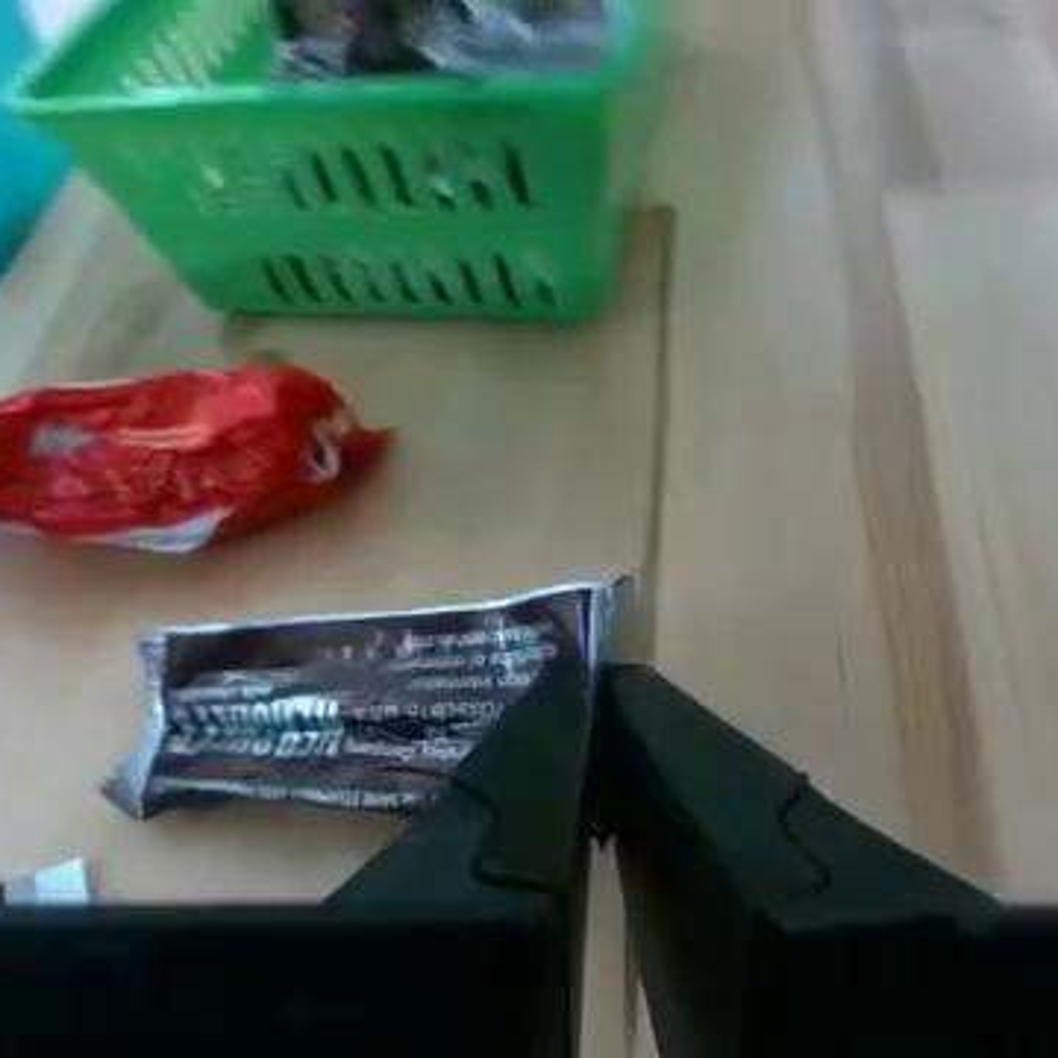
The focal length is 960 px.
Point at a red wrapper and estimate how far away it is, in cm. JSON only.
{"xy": [168, 459], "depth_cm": 16.1}
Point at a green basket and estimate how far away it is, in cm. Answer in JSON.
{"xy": [371, 195], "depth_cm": 16.8}
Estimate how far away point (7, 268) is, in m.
0.239
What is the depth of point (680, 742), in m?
0.084
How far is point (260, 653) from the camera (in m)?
0.134
